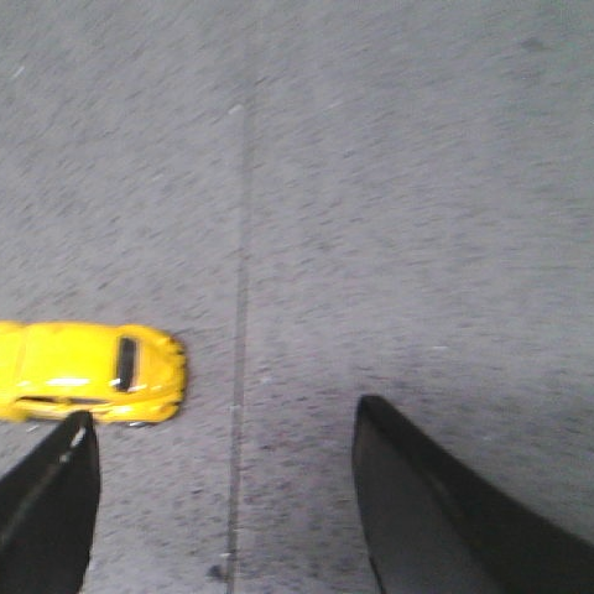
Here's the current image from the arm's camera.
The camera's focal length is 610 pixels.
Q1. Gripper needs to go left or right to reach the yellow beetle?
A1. left

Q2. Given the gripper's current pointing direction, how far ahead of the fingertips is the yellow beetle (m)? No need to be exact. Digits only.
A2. 0.14

